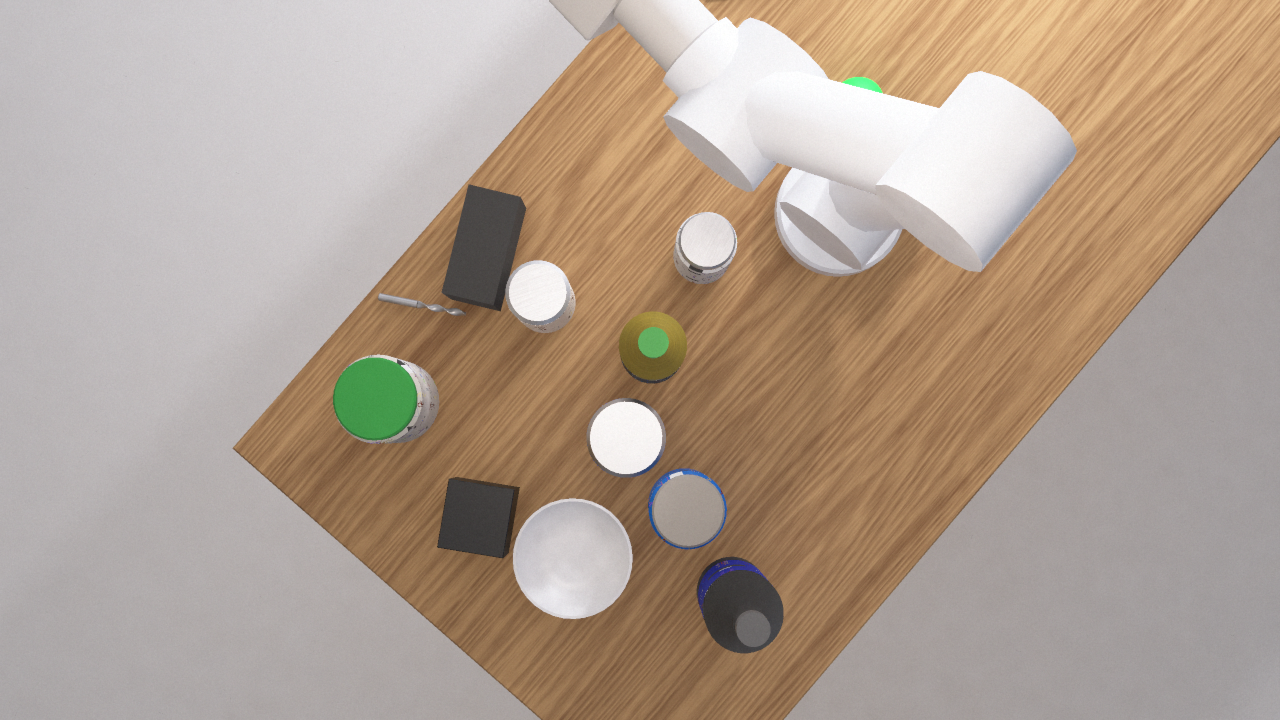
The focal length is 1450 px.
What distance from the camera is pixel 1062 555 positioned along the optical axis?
7.177ft

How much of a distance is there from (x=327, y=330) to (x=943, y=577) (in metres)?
1.007

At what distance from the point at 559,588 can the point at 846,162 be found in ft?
2.016

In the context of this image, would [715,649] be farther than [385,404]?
Yes

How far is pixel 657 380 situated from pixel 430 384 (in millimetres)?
243

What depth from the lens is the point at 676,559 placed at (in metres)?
1.568

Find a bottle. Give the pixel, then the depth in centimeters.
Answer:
(652,347), 140.7 centimeters

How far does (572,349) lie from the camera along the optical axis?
1.579m

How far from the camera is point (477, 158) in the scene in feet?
7.276

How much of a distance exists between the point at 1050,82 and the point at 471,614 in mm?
861

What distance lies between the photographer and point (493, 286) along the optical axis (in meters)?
1.503

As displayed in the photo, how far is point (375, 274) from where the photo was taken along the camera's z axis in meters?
2.209

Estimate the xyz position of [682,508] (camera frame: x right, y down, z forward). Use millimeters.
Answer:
(42, 147, 1434)

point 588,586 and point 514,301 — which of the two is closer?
point 514,301

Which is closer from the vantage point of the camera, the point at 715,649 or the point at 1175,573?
the point at 715,649

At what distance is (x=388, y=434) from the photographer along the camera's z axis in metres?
1.425

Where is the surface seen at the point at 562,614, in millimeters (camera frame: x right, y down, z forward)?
(-82, 270, 1533)

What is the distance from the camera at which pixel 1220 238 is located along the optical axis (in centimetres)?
221.2
